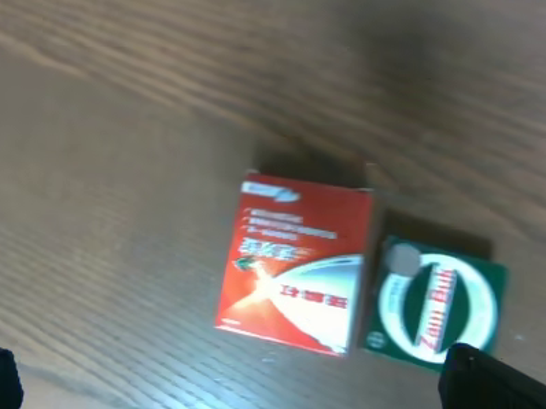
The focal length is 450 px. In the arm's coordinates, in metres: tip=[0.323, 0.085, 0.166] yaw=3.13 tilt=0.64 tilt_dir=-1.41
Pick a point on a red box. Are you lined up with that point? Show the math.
Red box: pixel (298, 262)
Going straight down, the gripper lands at: (249, 322)
Offset right in the image ≈ 0.027 m
Offset up in the image ≈ 0.032 m
Image right, in the arm's axes = (cos(yaw), sin(yaw)) = (cos(3.13), sin(3.13)) = (-1.000, 0.012)
Image up, in the arm's axes = (-sin(yaw), cos(yaw)) = (-0.012, -1.000)
Move = offset right × image right + offset up × image up = 0.027 × (-1.000, 0.012) + 0.032 × (-0.012, -1.000) = (-0.027, -0.032) m
Goal = tip + move = (0.323, 0.085) + (-0.027, -0.032) = (0.296, 0.053) m
Distance to move = √((-0.027)² + (-0.032)²) = 0.042 m
Lined up (within 0.02 m)? 0.042 ≥ 0.02, so no
